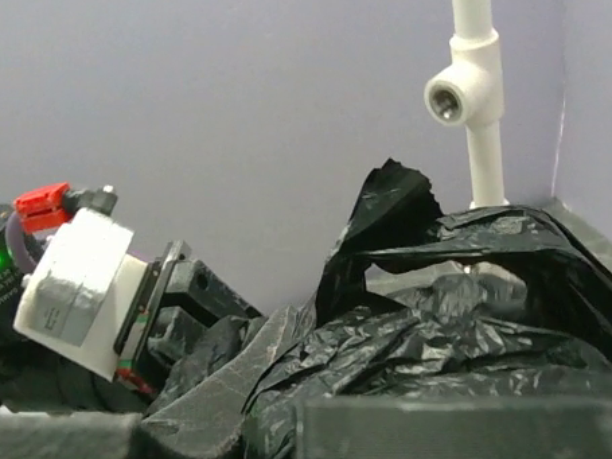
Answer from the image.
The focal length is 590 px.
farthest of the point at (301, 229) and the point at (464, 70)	point at (301, 229)
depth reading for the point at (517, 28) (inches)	32.4
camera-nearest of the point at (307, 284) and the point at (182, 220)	point at (182, 220)
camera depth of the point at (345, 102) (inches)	31.2
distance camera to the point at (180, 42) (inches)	27.2
